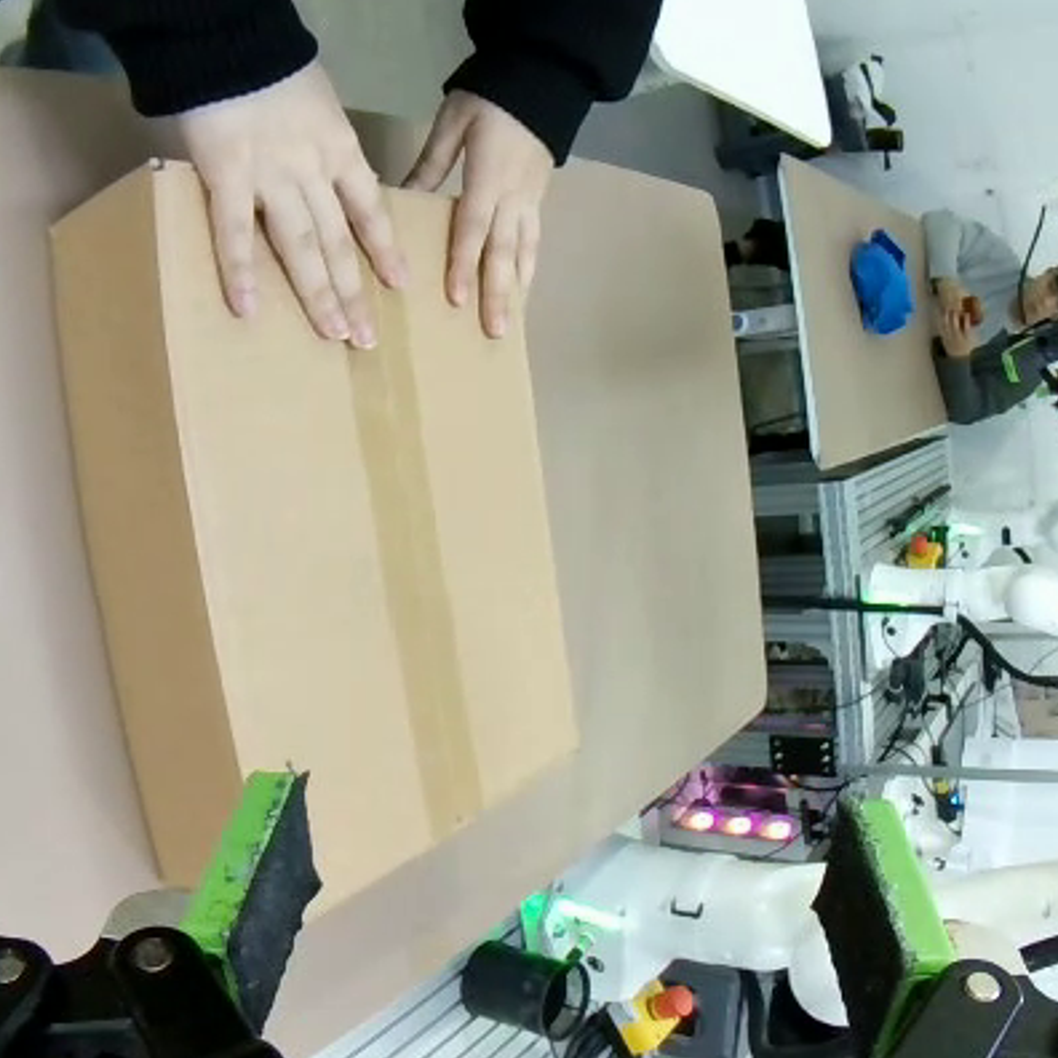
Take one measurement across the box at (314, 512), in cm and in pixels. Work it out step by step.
True size ≈ 30.1 cm
Edge pixels: (283, 273), (364, 885)
Size in the image = √((364 − 283)² + (885 − 273)²) = 617 px
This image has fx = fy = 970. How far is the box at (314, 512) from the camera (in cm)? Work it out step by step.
Depth = focal length × true size ÷ size in the image = 970 × 30.1 ÷ 617 = 47.3 cm
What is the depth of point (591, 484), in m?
0.817
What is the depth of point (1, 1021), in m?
0.081
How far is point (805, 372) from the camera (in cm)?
167.3
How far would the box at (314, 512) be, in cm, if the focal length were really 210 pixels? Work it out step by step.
Depth = focal length × true size ÷ size in the image = 210 × 30.1 ÷ 617 = 10.2 cm
